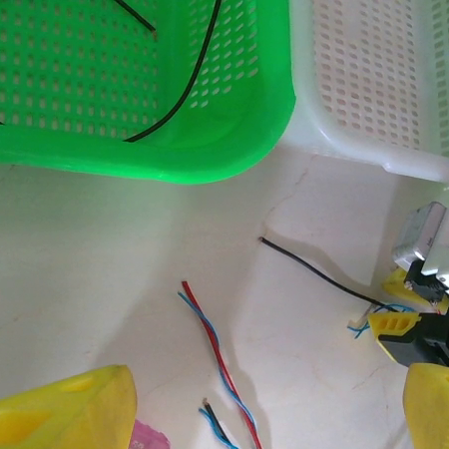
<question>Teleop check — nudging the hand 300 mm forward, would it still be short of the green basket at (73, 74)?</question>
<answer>No.</answer>
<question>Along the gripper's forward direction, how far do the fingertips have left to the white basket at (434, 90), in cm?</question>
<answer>Along where the gripper points, the separation between its tips and the white basket at (434, 90) is 34.9 cm.</answer>
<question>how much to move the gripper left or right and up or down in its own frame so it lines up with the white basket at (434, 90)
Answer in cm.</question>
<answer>The in-plane displacement from the gripper axis to the white basket at (434, 90) amounts to 16.8 cm right and 3.7 cm up.</answer>
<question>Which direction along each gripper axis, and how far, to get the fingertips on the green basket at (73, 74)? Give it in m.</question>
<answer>Using the gripper's own axes, the move from the fingertips to the green basket at (73, 74) is 0.119 m left, 0.060 m up and 0.187 m forward.</answer>
